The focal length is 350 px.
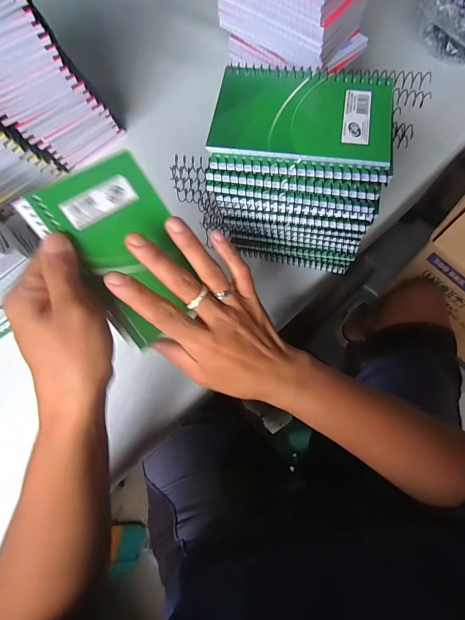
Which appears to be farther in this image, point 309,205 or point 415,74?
point 415,74

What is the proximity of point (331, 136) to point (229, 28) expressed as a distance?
0.778ft

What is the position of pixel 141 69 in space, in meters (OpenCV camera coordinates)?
(-0.134, -0.357, 0.497)

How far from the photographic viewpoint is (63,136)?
1.361 ft

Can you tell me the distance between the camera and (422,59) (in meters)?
0.452

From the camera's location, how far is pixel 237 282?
26.3 centimetres

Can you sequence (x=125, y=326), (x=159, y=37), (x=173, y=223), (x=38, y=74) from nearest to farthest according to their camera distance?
(x=173, y=223)
(x=125, y=326)
(x=38, y=74)
(x=159, y=37)

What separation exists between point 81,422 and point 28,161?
1.094 ft

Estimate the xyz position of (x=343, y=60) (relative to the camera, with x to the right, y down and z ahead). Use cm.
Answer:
(12.0, -26.7, 34.8)

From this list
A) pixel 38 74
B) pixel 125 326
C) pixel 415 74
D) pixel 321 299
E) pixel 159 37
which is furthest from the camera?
pixel 321 299

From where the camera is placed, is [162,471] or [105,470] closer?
[105,470]

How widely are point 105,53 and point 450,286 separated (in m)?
0.652

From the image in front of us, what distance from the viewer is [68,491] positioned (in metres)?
0.244

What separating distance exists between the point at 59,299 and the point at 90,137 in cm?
31.5

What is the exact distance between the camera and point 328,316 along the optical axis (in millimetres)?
1034

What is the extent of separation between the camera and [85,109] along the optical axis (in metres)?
0.398

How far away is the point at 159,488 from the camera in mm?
493

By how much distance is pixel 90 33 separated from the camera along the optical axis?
0.530 meters

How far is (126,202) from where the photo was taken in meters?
0.256

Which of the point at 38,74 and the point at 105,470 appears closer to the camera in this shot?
the point at 105,470

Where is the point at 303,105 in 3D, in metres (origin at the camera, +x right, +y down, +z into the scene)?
(0.053, -0.152, 0.245)

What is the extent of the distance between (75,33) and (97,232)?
500mm

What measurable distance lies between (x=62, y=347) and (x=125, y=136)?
0.365 meters
